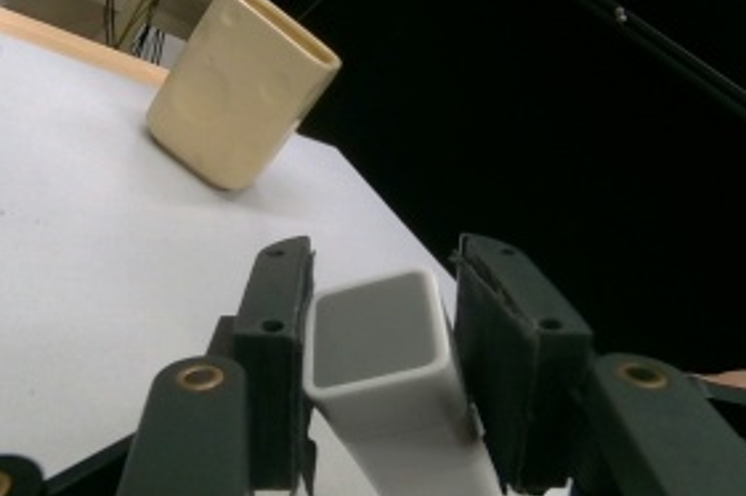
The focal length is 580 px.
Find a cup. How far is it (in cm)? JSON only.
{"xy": [253, 70], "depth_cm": 34.8}
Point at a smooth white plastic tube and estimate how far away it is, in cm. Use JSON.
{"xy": [383, 383], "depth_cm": 8.2}
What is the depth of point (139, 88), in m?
0.44
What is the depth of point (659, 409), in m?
0.06
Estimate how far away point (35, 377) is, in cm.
19.5
